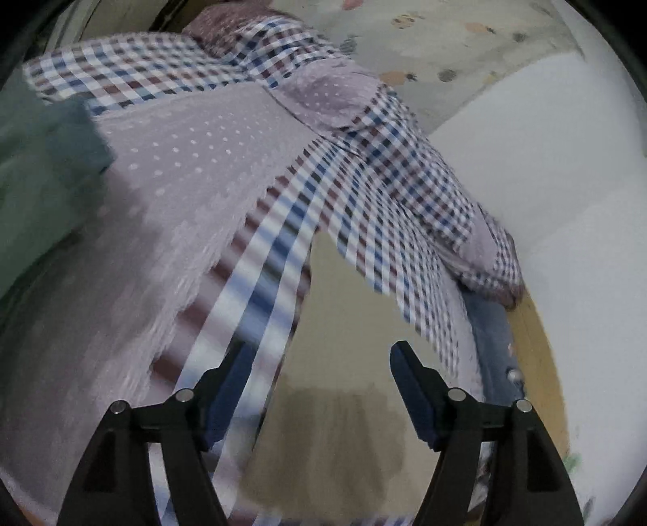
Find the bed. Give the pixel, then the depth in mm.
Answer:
[170, 170], 224 mm

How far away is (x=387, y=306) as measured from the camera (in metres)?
0.432

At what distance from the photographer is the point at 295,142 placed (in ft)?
1.606

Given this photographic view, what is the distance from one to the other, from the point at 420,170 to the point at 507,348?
0.912 metres

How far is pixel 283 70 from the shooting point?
1.699ft

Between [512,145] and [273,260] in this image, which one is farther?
[512,145]

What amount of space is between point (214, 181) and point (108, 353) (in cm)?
23.4

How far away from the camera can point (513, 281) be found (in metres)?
0.992

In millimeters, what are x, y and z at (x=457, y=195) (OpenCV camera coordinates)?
(549, -339, 833)

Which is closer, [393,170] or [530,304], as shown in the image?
[393,170]

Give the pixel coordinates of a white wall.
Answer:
(546, 170)

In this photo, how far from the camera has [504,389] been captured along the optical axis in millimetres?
739

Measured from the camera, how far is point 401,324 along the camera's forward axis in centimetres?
44.9

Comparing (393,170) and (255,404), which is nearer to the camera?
(255,404)

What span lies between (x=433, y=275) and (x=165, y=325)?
0.862 meters

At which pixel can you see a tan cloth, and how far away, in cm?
[344,336], 31.0 cm

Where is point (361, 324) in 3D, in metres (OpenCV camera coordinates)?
(0.062, 0.062, 0.352)

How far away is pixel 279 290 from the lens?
263 millimetres

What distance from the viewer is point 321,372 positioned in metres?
0.252

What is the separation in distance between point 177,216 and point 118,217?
0.197ft
